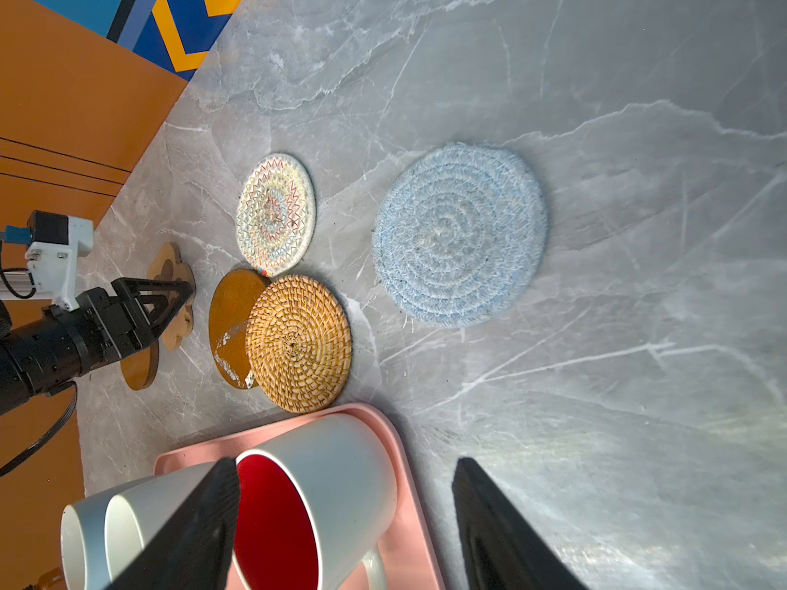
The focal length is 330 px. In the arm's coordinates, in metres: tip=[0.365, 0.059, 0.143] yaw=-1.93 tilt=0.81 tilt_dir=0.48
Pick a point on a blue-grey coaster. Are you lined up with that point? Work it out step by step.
Blue-grey coaster: pixel (459, 235)
Spot straight below the gripper: (481, 382)
Error right in the picture ≈ -0.010 m
Error up in the picture ≈ 0.084 m
Picture right, in the arm's axes = (cos(yaw), sin(yaw)) = (cos(-1.93), sin(-1.93)) = (-0.352, -0.936)
Picture up, in the arm's axes = (-sin(yaw), cos(yaw)) = (0.936, -0.352)
Move = error right × picture right + error up × picture up = -0.010 × (-0.352, -0.936) + 0.084 × (0.936, -0.352) = (0.082, -0.020) m
Goal = tip + move = (0.365, 0.059) + (0.082, -0.020) = (0.447, 0.039) m
Length of the move = √(0.082² + (-0.020)²) = 0.084 m
Lined up (within 0.02 m)? 0.084 ≥ 0.02, so no
